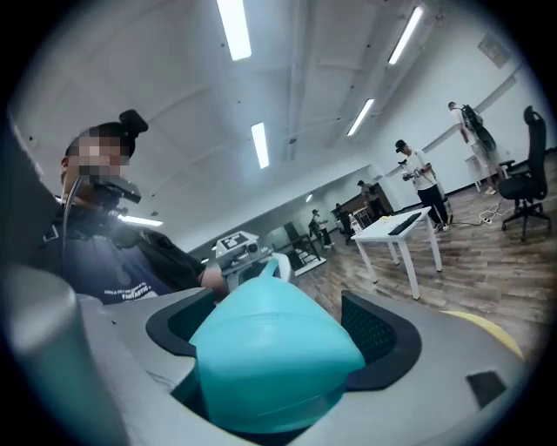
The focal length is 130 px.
<question>Can you tell how far the point at column 224, row 207 is from the camera, in cm?</question>
<answer>~425 centimetres</answer>
<question>Depth to the point at column 253, row 262, please. In cm, please.</question>
<answer>~26 centimetres</answer>
<question>How much larger is the depth of the point at column 281, row 200 than that of the point at column 301, row 103, in cm?</question>
<answer>~215 centimetres</answer>
<question>Give the depth of the point at column 332, row 291 relative to the camera. In cm, please.</question>
<answer>~225 centimetres</answer>
<question>What's the z-distance of the point at column 363, row 160 from the camera, in cm?</question>
<answer>~448 centimetres</answer>
